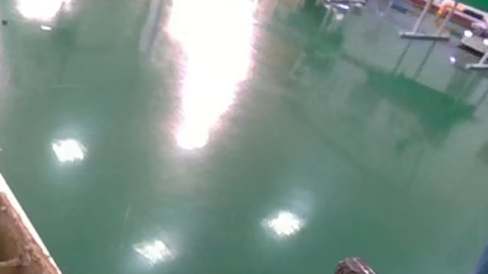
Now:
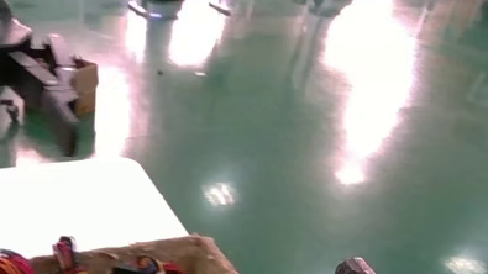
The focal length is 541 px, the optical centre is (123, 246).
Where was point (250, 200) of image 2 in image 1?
[90, 158]
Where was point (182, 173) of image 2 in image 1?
[25, 128]
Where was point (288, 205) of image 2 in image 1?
[124, 165]
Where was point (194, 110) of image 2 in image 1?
[39, 65]
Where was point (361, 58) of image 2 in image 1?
[200, 29]
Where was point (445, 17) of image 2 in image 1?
out of view
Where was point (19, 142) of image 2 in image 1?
out of view
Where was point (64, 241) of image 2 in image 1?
out of view
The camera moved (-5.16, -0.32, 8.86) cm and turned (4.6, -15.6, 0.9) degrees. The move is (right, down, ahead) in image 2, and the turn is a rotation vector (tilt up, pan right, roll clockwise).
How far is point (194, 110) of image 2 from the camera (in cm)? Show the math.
In image 1: (39, 65)
Lens distortion: small
Corrected for the turn = (39, 65) rotated by (-4.6, 15.6, -0.9) degrees = (185, 113)
Shift in x = 185 - 194 = -9 px, too small to triangulate
Estimated depth ≈ 350.1 cm
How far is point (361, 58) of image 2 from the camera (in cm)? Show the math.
In image 1: (200, 29)
Lens distortion: small
Corrected for the turn = (200, 29) rotated by (-4.6, 15.6, -0.9) degrees = (352, 61)
Shift in x = 352 - 361 = -9 px, too small to triangulate
Estimated depth ≈ 453.0 cm
